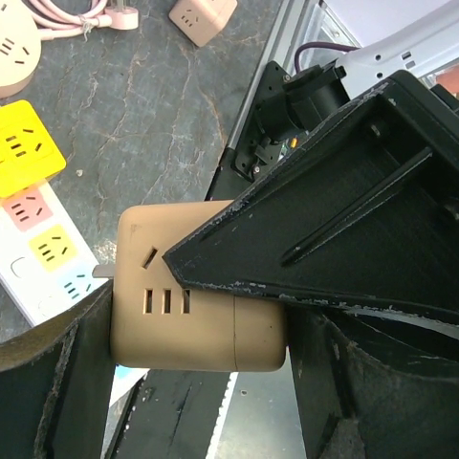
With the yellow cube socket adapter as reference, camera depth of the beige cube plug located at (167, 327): closer.
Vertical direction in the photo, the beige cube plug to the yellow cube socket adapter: up.
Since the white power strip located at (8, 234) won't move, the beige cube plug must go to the left in the image to meet it.
